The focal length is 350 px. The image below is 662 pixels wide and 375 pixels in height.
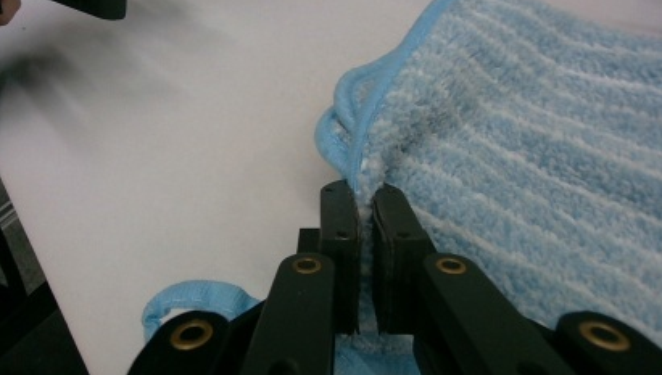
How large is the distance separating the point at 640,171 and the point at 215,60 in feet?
0.725

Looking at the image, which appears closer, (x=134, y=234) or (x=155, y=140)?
(x=134, y=234)

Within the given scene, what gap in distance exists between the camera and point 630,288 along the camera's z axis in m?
0.096

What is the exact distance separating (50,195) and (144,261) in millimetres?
81

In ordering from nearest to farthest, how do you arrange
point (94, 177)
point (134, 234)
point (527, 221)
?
point (527, 221)
point (134, 234)
point (94, 177)

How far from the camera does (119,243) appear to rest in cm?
16.5

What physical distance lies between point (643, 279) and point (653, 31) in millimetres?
147

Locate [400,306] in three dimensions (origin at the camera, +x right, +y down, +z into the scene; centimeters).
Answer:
(1.5, 2.6, 7.8)

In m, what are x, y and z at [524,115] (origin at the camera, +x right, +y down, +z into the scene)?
(0.081, -0.030, 0.147)

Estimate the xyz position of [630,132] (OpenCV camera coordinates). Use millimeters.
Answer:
(114, -21, 133)

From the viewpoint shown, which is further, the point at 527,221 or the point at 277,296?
the point at 527,221

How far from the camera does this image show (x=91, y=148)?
0.662 ft

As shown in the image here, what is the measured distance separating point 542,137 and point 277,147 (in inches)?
4.61

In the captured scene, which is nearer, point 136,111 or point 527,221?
point 527,221

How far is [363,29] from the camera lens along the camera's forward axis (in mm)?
213

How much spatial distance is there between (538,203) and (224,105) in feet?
0.537

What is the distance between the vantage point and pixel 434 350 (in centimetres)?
6.7

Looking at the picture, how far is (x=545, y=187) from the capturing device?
124mm

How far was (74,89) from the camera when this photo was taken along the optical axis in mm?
234

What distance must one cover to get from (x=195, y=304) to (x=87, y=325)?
6.4 centimetres

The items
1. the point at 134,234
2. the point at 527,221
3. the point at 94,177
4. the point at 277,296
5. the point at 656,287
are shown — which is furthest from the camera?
the point at 94,177

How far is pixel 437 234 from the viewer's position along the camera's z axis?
11.7 cm

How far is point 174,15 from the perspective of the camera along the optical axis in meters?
0.259
